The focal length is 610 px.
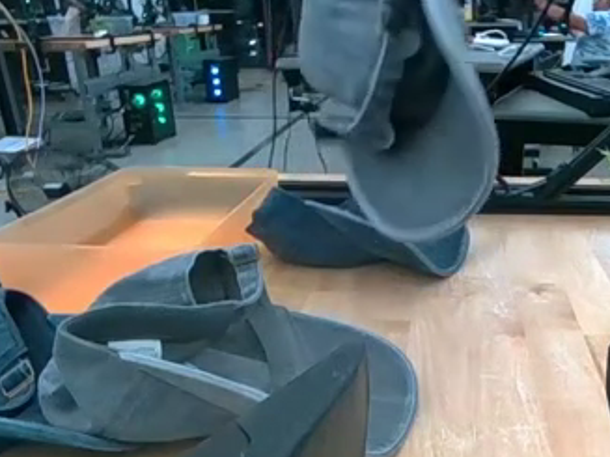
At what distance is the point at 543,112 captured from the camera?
1.036 metres

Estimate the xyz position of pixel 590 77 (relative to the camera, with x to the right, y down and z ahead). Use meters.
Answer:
(0.617, -0.332, 1.238)

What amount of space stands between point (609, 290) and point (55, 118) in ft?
15.885

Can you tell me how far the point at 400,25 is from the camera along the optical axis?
0.341 meters

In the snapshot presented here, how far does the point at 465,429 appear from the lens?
1.172 ft

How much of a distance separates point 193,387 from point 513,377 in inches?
8.68

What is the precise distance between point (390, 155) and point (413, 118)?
0.030 meters

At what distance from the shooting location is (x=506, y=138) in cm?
107.5

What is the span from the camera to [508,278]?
1.820 feet

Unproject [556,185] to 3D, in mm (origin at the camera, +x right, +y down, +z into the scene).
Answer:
(316, -55, 721)

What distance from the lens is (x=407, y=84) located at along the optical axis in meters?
0.362

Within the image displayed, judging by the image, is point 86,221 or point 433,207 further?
point 86,221

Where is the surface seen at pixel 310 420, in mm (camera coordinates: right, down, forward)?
(1, 24, 76)

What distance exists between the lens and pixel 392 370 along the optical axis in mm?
401

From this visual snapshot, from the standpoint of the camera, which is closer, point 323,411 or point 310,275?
point 323,411

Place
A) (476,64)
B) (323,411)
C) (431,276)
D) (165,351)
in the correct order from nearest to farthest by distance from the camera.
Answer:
1. (323,411)
2. (165,351)
3. (431,276)
4. (476,64)

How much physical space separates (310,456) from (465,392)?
0.350 meters

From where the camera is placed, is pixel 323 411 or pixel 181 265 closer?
pixel 323 411

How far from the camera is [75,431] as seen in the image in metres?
0.342

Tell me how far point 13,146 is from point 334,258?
14.818 feet

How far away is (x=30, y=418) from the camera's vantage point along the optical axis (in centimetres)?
39.6

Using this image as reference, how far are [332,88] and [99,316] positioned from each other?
0.622 ft

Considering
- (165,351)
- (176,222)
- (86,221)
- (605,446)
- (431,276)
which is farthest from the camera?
(176,222)
